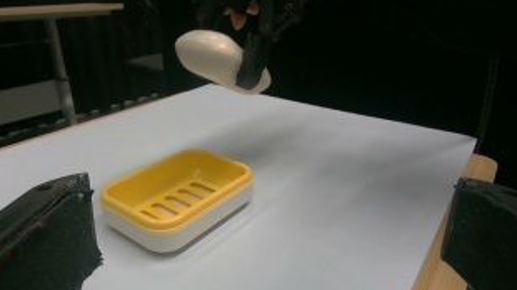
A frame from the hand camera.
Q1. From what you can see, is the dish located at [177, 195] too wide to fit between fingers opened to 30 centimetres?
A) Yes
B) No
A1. B

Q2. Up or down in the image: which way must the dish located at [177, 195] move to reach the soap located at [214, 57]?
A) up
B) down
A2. A

